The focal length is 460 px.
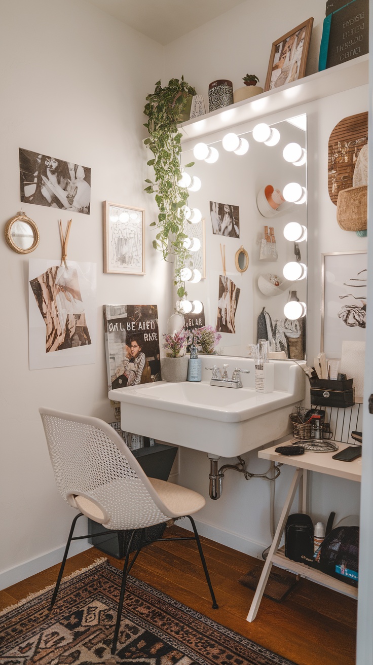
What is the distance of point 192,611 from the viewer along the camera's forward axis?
182 centimetres

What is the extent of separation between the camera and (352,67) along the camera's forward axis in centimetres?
174

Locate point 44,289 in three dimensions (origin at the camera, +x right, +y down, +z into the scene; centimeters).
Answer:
(-64, -19, 207)

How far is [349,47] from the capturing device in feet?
5.97

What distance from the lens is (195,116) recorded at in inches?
93.9

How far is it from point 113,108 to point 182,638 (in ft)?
7.94

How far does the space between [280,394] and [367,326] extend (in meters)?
0.85

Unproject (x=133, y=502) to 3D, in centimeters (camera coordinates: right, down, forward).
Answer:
(-18, 56, 152)

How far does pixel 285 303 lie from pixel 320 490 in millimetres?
845

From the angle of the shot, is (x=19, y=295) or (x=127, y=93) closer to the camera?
(x=19, y=295)

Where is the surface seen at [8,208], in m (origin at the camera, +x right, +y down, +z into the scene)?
(-0.76, -0.53, 1.94)

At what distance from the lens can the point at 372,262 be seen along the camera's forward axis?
4.05ft

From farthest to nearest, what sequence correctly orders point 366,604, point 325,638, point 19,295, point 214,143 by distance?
point 214,143 > point 19,295 > point 325,638 > point 366,604

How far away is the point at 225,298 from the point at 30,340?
99 centimetres

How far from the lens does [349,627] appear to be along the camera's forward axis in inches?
68.4

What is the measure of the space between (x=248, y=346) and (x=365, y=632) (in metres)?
1.29

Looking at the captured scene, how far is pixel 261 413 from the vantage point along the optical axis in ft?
6.08

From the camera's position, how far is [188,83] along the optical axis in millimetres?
2561

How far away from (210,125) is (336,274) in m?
1.04

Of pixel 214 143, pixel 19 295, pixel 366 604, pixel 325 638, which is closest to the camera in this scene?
pixel 366 604

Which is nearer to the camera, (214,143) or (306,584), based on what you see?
(306,584)

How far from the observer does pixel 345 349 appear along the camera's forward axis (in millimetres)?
1912
